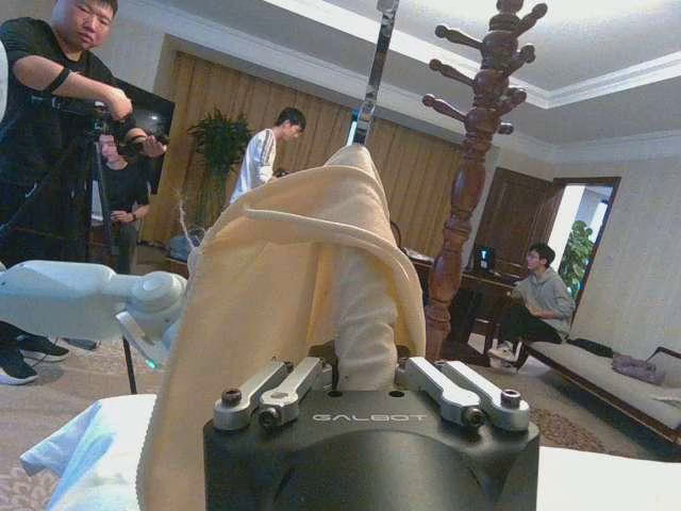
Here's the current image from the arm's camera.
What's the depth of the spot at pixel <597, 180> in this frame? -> 448.2 centimetres, roughly.
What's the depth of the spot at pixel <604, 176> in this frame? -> 441.5 centimetres, roughly.
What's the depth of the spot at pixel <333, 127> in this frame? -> 511.1 centimetres, roughly.
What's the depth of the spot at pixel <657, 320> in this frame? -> 354.3 centimetres, roughly.
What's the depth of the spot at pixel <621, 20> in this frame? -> 256.2 centimetres, roughly.
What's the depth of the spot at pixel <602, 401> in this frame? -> 367.0 centimetres, roughly.
